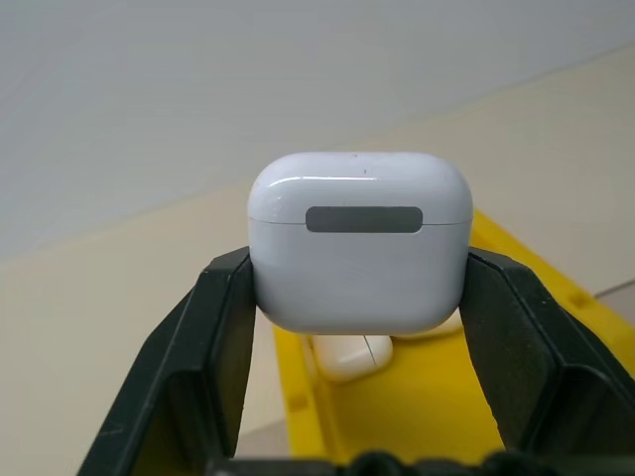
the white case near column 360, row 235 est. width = 4.8cm
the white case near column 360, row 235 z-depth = 8.2cm
